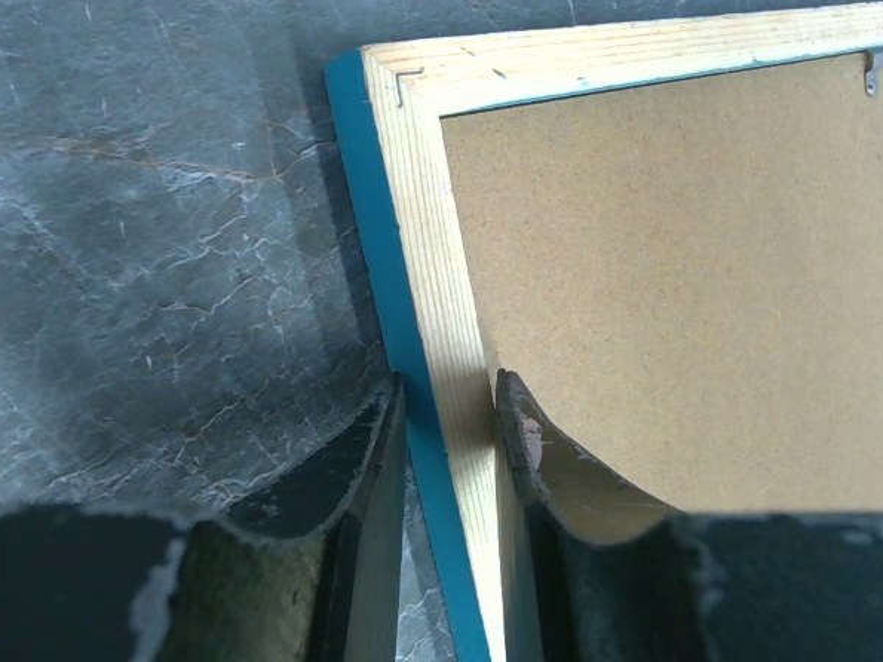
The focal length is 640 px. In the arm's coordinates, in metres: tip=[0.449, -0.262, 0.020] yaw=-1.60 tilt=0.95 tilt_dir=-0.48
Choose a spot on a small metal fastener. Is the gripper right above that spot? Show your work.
Small metal fastener: pixel (874, 54)
Spot straight below the gripper: (450, 387)
Error right in the image ≈ 0.178 m
Error up in the image ≈ 0.104 m
Image right, in the arm's axes = (cos(yaw), sin(yaw)) = (cos(-1.60), sin(-1.60)) = (-0.029, -1.000)
Image up, in the arm's axes = (-sin(yaw), cos(yaw)) = (1.000, -0.029)
Move = error right × image right + error up × image up = 0.178 × (-0.029, -1.000) + 0.104 × (1.000, -0.029) = (0.099, -0.181) m
Target = tip + move = (0.449, -0.262) + (0.099, -0.181) = (0.548, -0.443) m
Length of the move = √(0.099² + (-0.181)²) = 0.206 m
Lined up (within 0.02 m)? 0.206 ≥ 0.02, so no
